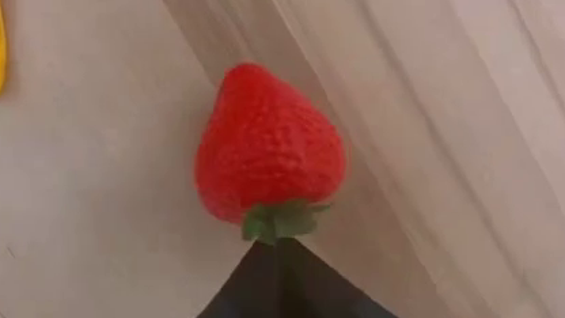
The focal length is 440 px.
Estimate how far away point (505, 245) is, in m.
0.141
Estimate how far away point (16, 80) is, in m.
0.135
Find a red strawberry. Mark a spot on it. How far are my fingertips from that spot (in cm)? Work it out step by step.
Where the fingertips would meet: at (279, 253), depth ≈ 10.9 cm
Red strawberry: at (268, 152), depth ≈ 10.9 cm
Ahead = object depth − fingertip depth = 10.9 − 10.9 = 0.0 cm
Right of the fingertips ≈ -0.3 cm
Down from the fingertips ≈ -2.5 cm
Total distance = √(ahead² + right² + down²) = √(0.0² + (-0.3)² + (-2.5)²) = 2.5 cm
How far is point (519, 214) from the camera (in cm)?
14.0
